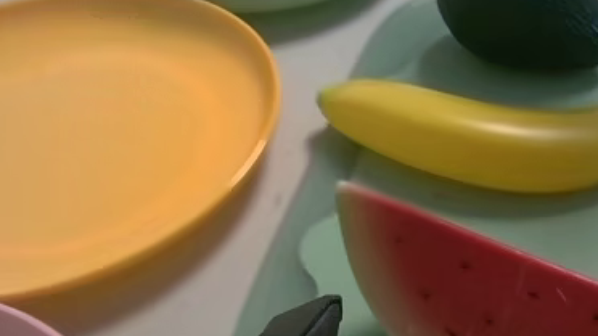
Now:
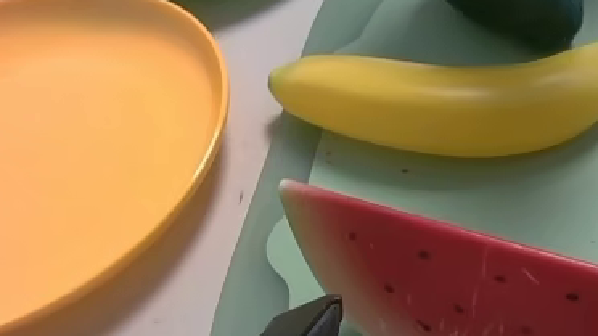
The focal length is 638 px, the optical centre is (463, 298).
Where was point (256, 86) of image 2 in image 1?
[302, 101]
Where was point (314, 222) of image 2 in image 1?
[365, 223]
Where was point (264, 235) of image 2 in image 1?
[298, 237]
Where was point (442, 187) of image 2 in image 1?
[471, 214]
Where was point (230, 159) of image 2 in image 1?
[271, 165]
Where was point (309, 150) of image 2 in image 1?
[347, 165]
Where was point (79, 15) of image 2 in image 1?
[141, 15]
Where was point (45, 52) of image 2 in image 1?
[104, 44]
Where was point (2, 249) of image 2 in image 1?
[41, 221]
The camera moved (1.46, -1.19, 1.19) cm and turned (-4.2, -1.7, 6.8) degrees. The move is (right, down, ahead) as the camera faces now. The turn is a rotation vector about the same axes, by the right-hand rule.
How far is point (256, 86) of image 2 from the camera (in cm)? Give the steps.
Same point in image 1: (302, 101)
Lens distortion: small
With the camera's turn undone = (302, 101) rotated by (4.2, 1.7, -6.8) degrees = (293, 70)
Parallax in x = 293 - 256 = 37 px
Pixels from centre = 293 - 463 = -170 px
Depth = (focal length * move right - pixels from centre * move ahead) / parallax = (638 * 1.46 - (-170) * 1.19) / 37 = (931.48 - (-202.3)) / 37 = 1133.78 / 37 = 30.6 cm
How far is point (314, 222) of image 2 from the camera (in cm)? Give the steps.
Same point in image 1: (365, 223)
Lens distortion: small
With the camera's turn undone = (365, 223) rotated by (4.2, 1.7, -6.8) degrees = (372, 187)
Parallax in x = 372 - 314 = 58 px
Pixels from centre = 372 - 463 = -91 px
Depth = (focal length * move right - pixels from centre * move ahead) / parallax = (638 * 1.46 - (-91) * 1.19) / 58 = (931.48 - (-108.29)) / 58 = 1039.77 / 58 = 17.9 cm
